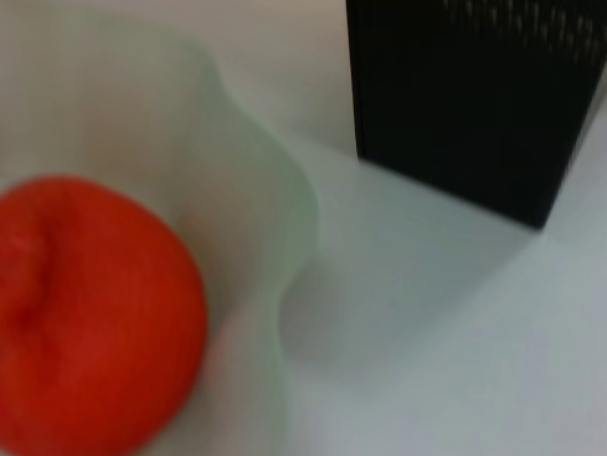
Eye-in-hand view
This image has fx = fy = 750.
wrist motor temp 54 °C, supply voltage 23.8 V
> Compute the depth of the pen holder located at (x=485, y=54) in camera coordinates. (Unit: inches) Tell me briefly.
7.9 in, roughly.
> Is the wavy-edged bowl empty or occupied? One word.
Occupied
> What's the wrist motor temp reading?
54 °C
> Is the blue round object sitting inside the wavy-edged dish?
It's red, not blue
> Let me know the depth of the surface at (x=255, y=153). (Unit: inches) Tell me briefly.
Maybe 9.2 in.
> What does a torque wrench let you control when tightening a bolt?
How much torque is applied
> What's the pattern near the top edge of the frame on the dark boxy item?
Rows of small holes, like mesh
